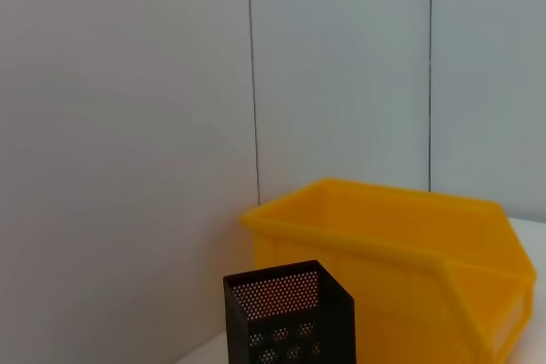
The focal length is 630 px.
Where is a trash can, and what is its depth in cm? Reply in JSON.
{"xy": [401, 266], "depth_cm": 46.7}
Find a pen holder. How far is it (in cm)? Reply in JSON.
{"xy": [290, 314], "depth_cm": 39.0}
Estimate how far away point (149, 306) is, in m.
0.508
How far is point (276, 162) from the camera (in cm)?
63.9
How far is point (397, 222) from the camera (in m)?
0.606
